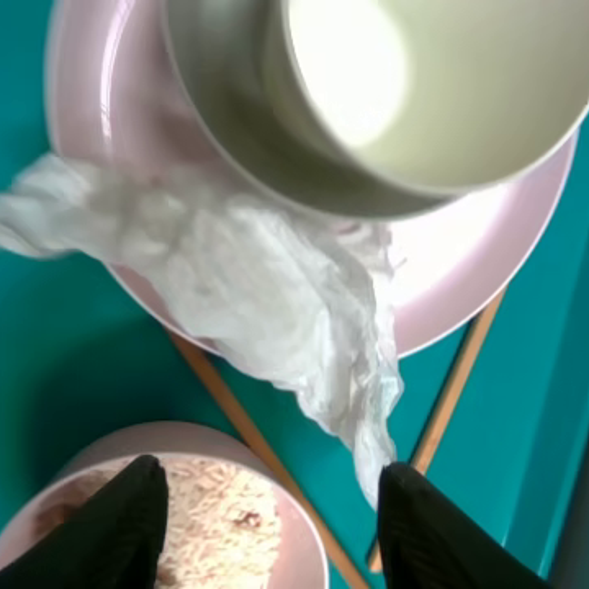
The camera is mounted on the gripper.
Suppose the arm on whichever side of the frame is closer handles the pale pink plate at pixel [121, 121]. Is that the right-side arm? No.
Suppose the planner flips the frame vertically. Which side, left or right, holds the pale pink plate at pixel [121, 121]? Left.
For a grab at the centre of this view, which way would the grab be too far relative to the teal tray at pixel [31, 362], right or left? Right.
